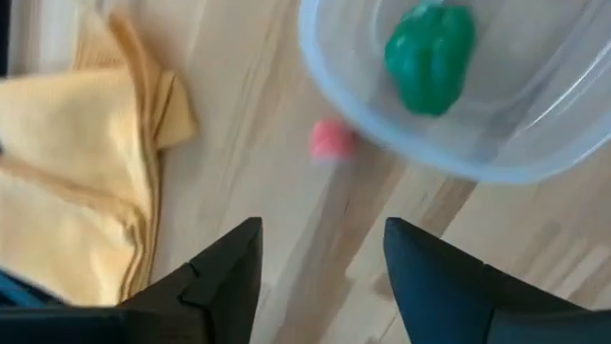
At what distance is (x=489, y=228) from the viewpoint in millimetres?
240

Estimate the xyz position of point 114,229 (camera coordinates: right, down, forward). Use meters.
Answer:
(-0.176, 0.053, 0.325)

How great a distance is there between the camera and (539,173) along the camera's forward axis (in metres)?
0.22

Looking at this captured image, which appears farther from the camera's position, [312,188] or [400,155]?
[312,188]

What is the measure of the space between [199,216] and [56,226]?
157 millimetres

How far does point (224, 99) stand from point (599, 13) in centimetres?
23.0

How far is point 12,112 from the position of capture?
12.06 inches

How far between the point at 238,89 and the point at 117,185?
144mm

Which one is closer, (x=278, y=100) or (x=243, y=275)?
(x=243, y=275)

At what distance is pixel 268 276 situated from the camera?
12.11 inches

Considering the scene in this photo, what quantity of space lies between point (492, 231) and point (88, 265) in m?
0.36

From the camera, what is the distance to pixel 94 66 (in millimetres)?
278

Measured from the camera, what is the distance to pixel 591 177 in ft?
0.70

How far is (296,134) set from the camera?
0.856ft

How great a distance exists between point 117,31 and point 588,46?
0.30 meters

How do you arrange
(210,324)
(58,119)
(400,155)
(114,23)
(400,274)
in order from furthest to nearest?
(58,119), (114,23), (400,155), (400,274), (210,324)

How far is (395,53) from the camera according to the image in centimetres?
19.1

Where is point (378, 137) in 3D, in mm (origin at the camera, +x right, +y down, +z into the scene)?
(49, -23, 244)

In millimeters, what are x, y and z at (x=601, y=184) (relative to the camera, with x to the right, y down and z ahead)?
(173, 7, 212)

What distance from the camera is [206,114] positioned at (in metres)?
0.28

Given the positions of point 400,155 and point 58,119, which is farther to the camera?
point 58,119

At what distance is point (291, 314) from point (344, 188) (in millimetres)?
129

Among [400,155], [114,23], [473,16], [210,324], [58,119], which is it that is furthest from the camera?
[58,119]
